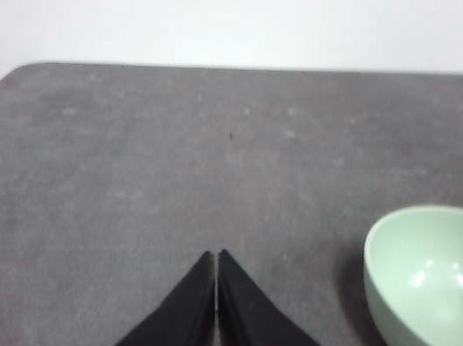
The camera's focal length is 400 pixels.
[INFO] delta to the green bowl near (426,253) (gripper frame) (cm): right: 14.6 / down: 8.4 / forward: 13.7
